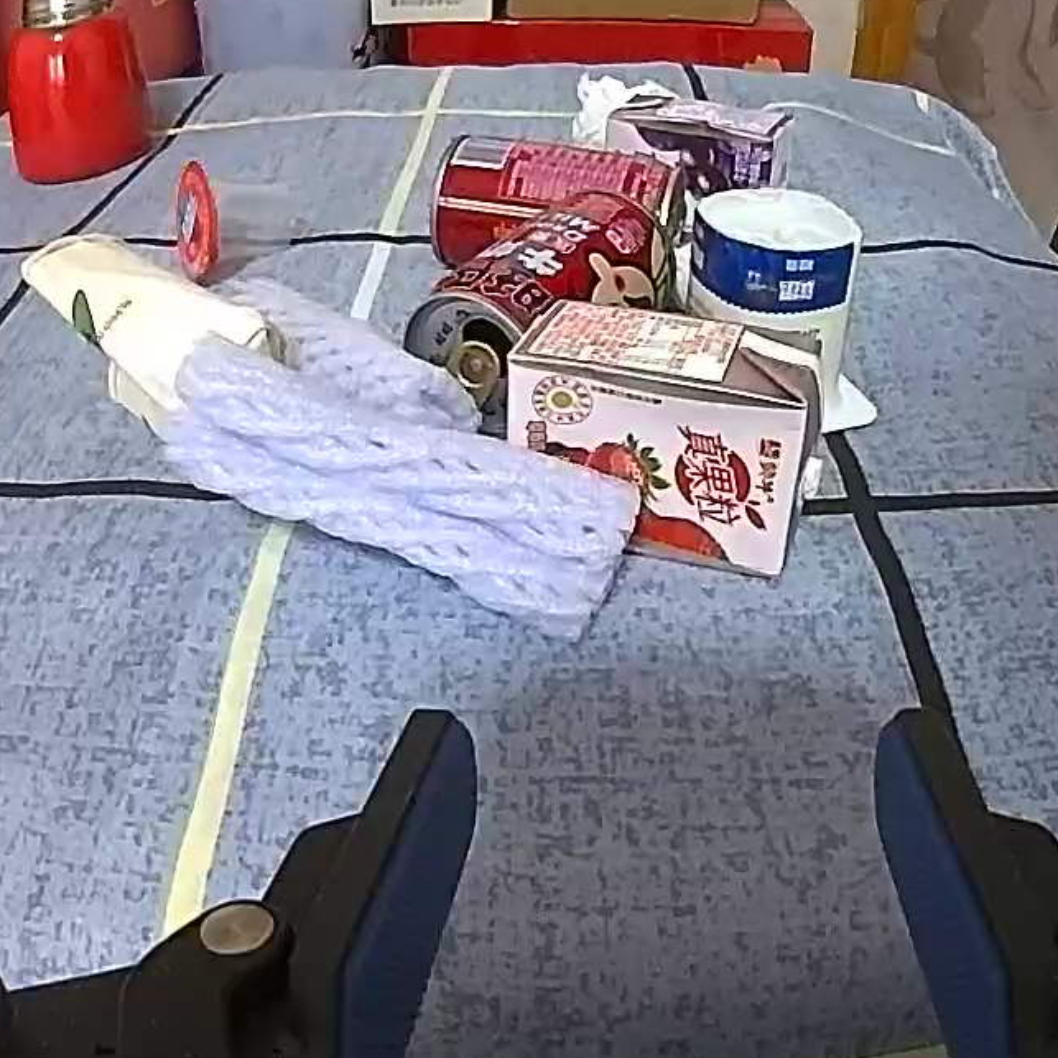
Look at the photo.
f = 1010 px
open gripper how much for the strawberry milk carton (cm)?

7.2 centimetres

In this image, which is closer: the strawberry milk carton or the red jar?

The strawberry milk carton

